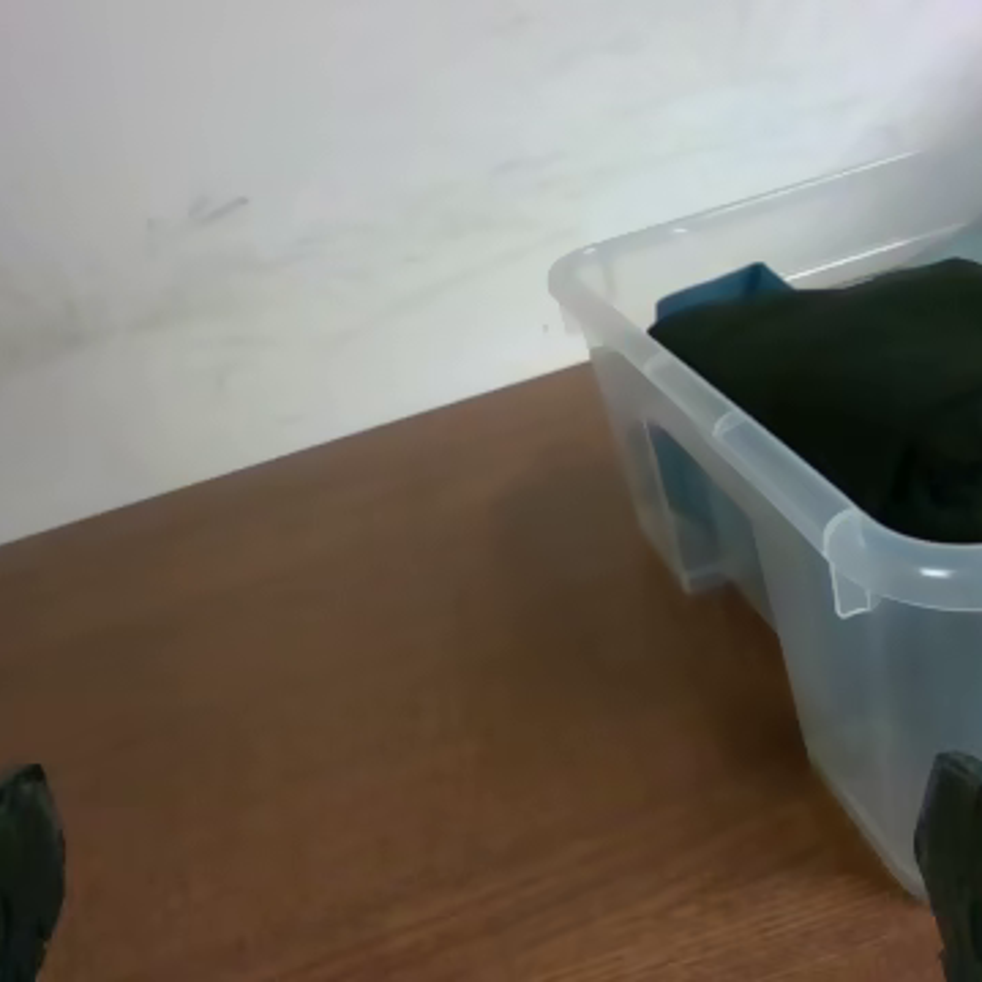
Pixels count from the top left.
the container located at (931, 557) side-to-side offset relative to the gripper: 8.5 cm to the right
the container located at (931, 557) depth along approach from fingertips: 7.8 cm
